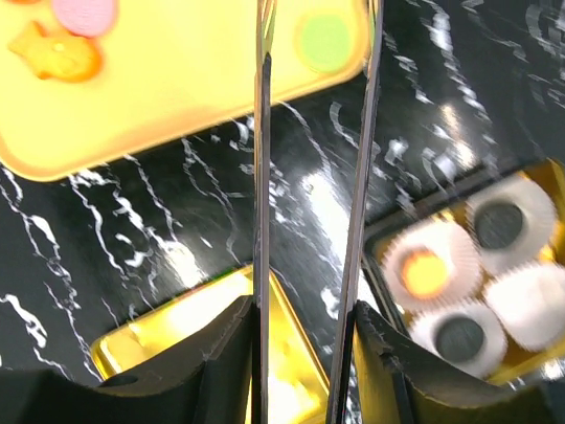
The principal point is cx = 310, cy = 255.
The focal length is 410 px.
Q1. Write the position of the orange fish-shaped cookie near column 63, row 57 relative to the camera as x, y, z, in centimeters, using the axes x right, y down, z forward.
A1. [-18.1, -14.5, 29.6]

